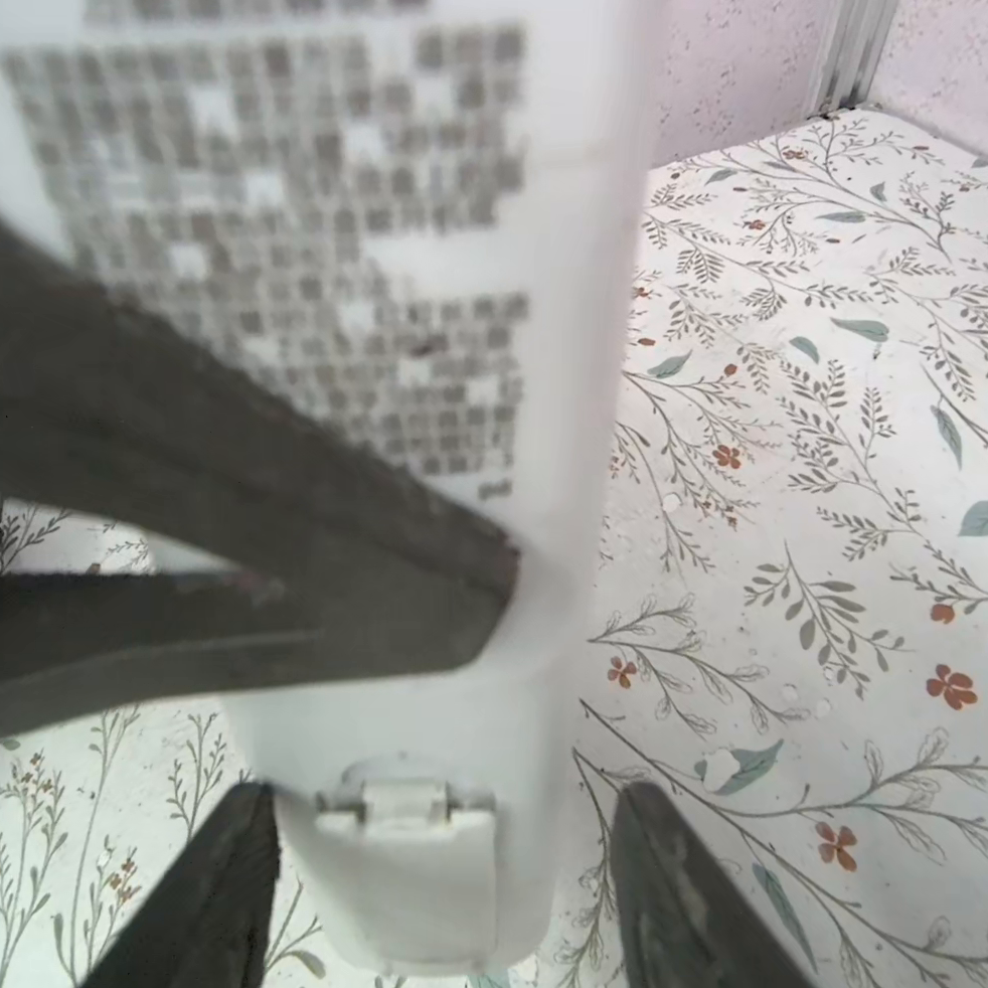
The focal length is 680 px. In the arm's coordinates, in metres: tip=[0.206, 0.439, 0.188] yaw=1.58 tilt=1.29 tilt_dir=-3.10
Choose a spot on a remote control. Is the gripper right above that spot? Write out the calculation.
Remote control: pixel (325, 192)
Where the gripper would land: (439, 819)
Error right in the picture ≈ 0.002 m
Error up in the picture ≈ 0.008 m
Picture right, in the arm's axes = (cos(yaw), sin(yaw)) = (cos(1.58), sin(1.58)) = (-0.009, 1.000)
Picture up, in the arm's axes = (-sin(yaw), cos(yaw)) = (-1.000, -0.009)
Move = error right × picture right + error up × picture up = 0.002 × (-0.009, 1.000) + 0.008 × (-1.000, -0.009) = (-0.008, 0.002) m
Goal = tip + move = (0.206, 0.439) + (-0.008, 0.002) = (0.198, 0.441) m
Length of the move = √((-0.008)² + 0.002²) = 0.008 m
Lined up (within 0.02 m)? 0.008 < 0.02, so yes
